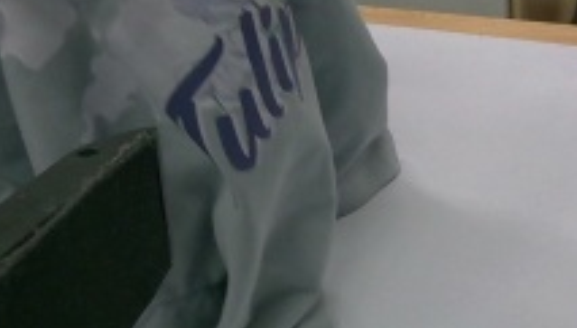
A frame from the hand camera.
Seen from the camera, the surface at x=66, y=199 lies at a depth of 75 mm.
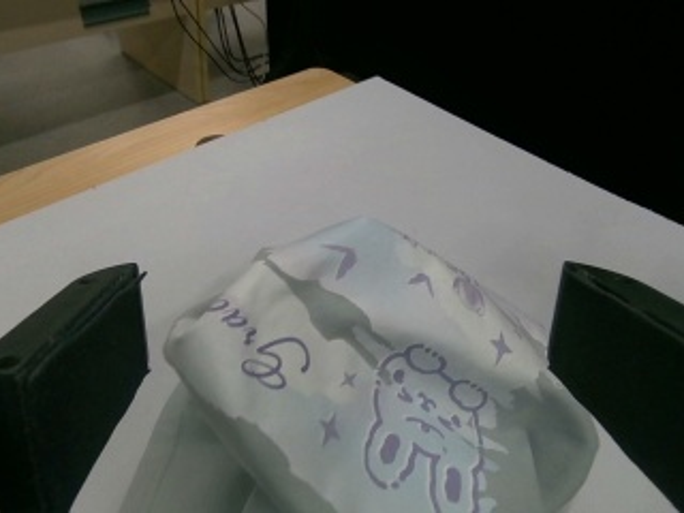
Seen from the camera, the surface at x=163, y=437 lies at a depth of 256 mm.
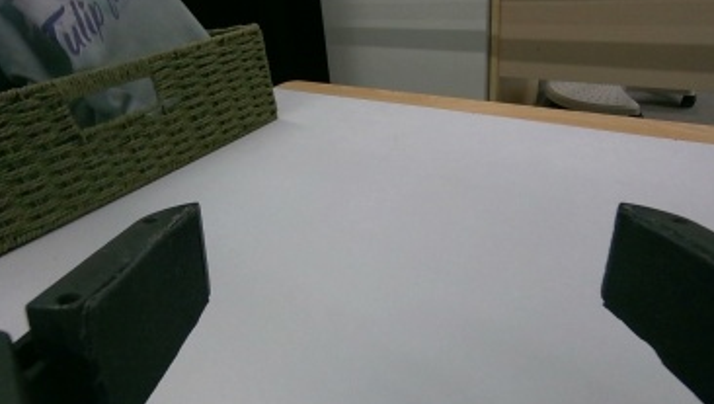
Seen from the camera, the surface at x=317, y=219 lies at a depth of 344 mm.
